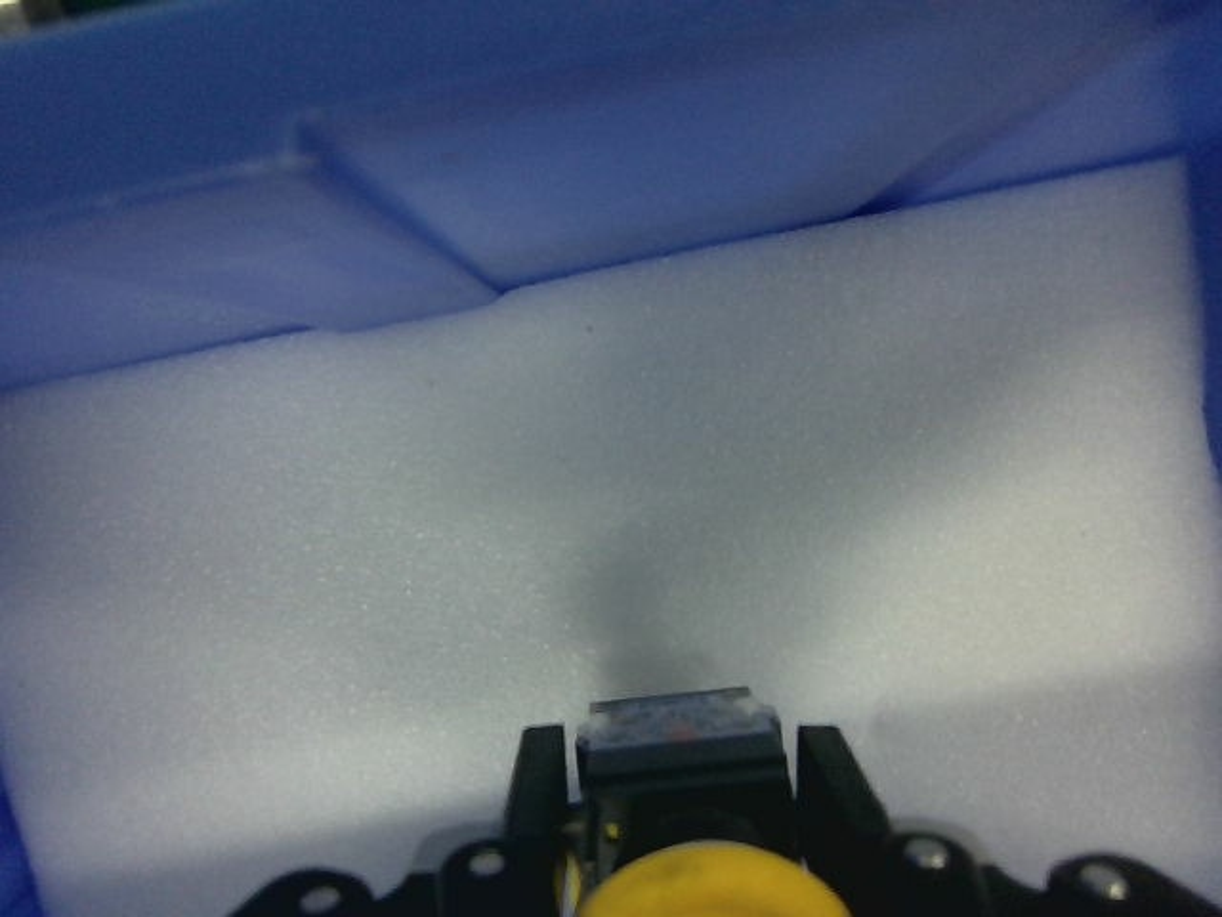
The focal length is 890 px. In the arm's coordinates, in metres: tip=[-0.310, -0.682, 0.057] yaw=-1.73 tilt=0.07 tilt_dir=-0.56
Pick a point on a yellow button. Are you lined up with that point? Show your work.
Yellow button: pixel (711, 877)
Where the gripper would land: (680, 778)
Offset right in the picture ~ 0.000 m
Offset up in the picture ~ 0.004 m
Picture right, in the arm's axes = (cos(yaw), sin(yaw)) = (cos(-1.73), sin(-1.73)) = (-0.159, -0.987)
Picture up, in the arm's axes = (-sin(yaw), cos(yaw)) = (0.987, -0.159)
Move = offset right * picture right + offset up * picture up = 0.000 * (-0.159, -0.987) + 0.004 * (0.987, -0.159) = (0.004, -0.001) m
Target = tip + move = (-0.310, -0.682) + (0.004, -0.001) = (-0.306, -0.683) m
Distance to move = sqrt(0.004**2 + (-0.001)**2) = 0.004 m
Lined up (within 0.02 m)? 0.004 < 0.02, so yes
